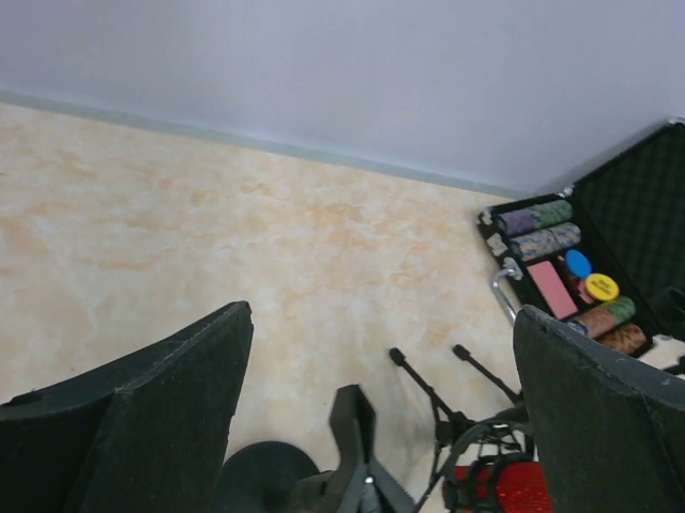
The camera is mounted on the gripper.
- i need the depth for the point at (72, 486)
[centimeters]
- 6.8 centimeters
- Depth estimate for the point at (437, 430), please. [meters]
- 0.478 meters
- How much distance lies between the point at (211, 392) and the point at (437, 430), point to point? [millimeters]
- 412 millimeters
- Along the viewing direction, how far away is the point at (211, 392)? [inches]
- 4.6 inches
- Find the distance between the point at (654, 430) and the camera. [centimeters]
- 6.8 centimeters
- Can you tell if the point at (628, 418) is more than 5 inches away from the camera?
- nope
